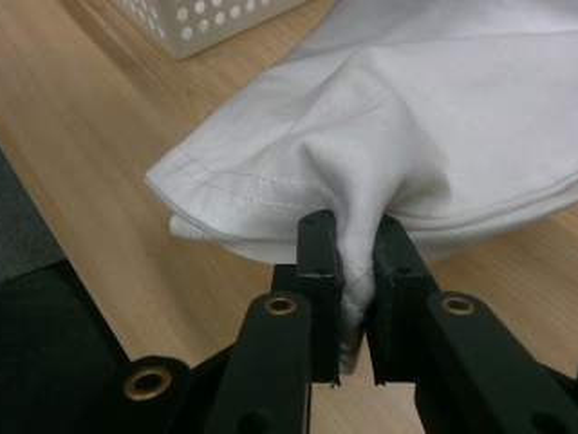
From the lens, the hemmed fabric @ (436, 116) is about 11.4 cm away.
Along the camera's viewing axis, the spot at pixel (423, 320) is 6.8 cm out.
The vector from the spot at pixel (423, 320) to the spot at pixel (512, 143) has a length of 6.8 cm.
The distance from the camera to the spot at pixel (333, 163) is 9.5 cm.
Looking through the camera, the spot at pixel (307, 313) is about 6.7 cm away.
